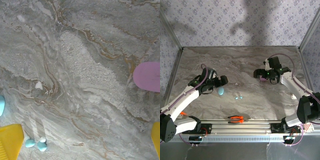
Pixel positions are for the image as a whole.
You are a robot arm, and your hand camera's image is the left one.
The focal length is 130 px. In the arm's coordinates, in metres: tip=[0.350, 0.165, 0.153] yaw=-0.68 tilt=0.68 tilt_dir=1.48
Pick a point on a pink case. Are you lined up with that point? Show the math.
Pink case: at (157, 76)
Where the gripper would land, going straight down: (120, 109)
Offset right in the picture ≈ 0.056 m
Offset up in the picture ≈ 0.047 m
Picture right, in the arm's axes = (cos(yaw), sin(yaw)) = (cos(-0.68), sin(-0.68)) = (0.778, -0.629)
Picture up, in the arm's axes = (-sin(yaw), cos(yaw)) = (0.629, 0.778)
Move = offset right × picture right + offset up × picture up = 0.056 × (0.778, -0.629) + 0.047 × (0.629, 0.778) = (0.073, 0.001) m
Goal = tip + move = (0.350, 0.165) + (0.073, 0.001) = (0.423, 0.166) m
Distance to move = √(0.073² + 0.001²) = 0.073 m
Lined up (within 0.02 m)? 0.073 ≥ 0.02, so no
